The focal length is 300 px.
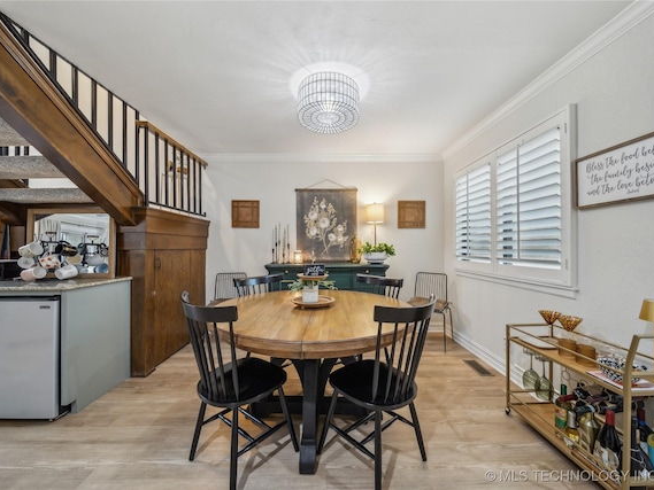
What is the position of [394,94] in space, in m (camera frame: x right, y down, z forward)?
(0.60, -1.32, 2.61)

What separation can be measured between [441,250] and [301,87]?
3.13 m

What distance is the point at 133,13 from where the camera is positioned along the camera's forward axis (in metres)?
1.75

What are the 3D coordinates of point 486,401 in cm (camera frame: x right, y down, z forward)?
(127, 124, 236)

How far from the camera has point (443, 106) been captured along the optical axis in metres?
2.86

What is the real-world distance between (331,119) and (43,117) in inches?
75.1

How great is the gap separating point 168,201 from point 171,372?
2.10 meters

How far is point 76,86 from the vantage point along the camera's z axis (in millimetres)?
2302

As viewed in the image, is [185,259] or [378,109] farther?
[185,259]

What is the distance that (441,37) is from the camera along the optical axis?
192 centimetres

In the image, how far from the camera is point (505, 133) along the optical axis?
9.51 ft

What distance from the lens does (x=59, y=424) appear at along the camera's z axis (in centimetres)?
207

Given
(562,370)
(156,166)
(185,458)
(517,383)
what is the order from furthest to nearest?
(156,166), (517,383), (562,370), (185,458)

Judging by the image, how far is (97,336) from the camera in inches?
94.5

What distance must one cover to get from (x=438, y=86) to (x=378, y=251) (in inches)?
82.3

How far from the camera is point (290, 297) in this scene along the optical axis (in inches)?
98.5

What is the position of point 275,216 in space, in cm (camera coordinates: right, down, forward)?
(-77, -43, 441)

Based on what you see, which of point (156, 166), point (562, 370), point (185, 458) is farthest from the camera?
point (156, 166)

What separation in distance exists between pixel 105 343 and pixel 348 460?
216cm

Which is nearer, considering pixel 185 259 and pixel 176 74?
pixel 176 74

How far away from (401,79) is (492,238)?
71.4 inches

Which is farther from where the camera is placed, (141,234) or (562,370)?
(141,234)

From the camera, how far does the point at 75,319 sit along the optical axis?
86.5 inches
